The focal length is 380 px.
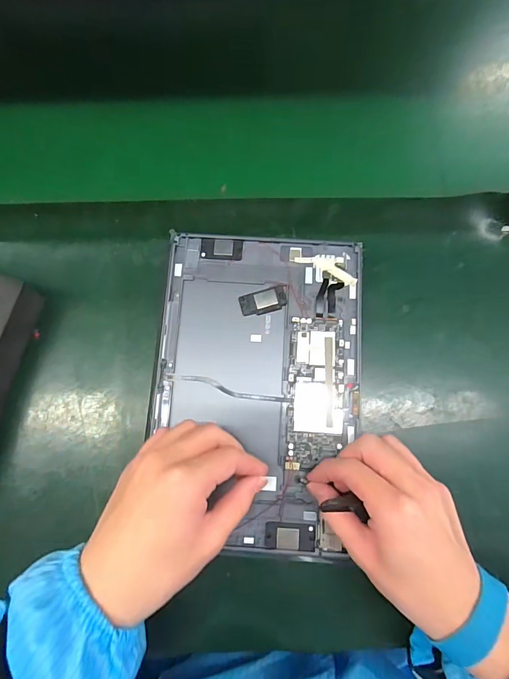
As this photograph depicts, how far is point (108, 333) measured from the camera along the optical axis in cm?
35.7

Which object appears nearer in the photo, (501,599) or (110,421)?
(501,599)

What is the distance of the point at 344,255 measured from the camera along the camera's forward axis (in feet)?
1.118

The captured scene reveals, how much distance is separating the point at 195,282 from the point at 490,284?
27.6cm

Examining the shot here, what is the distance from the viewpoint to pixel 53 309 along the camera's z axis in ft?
1.195

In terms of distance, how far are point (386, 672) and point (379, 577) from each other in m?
0.140

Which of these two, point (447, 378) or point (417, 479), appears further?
point (447, 378)

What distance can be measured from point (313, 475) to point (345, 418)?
0.052m

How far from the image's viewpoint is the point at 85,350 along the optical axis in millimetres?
353

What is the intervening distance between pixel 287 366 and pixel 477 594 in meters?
0.192

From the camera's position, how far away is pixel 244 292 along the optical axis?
0.334m

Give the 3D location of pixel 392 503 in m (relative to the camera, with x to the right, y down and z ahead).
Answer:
(0.085, 0.101, 0.236)

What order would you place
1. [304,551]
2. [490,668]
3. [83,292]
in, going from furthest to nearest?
[83,292] → [304,551] → [490,668]

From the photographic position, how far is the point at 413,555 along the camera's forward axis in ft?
0.753

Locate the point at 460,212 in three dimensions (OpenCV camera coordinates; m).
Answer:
(0.202, -0.125, 0.376)

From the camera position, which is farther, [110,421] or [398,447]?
[110,421]

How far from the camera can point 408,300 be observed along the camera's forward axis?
36.0 centimetres

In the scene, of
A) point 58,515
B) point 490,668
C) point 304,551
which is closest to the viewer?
point 490,668

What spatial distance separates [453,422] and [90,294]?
0.352m

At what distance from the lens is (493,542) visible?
1.029 ft

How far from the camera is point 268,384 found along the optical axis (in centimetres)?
31.9

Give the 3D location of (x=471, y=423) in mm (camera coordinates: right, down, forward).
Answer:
(191, 74, 337)

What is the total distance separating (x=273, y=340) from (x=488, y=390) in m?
0.199
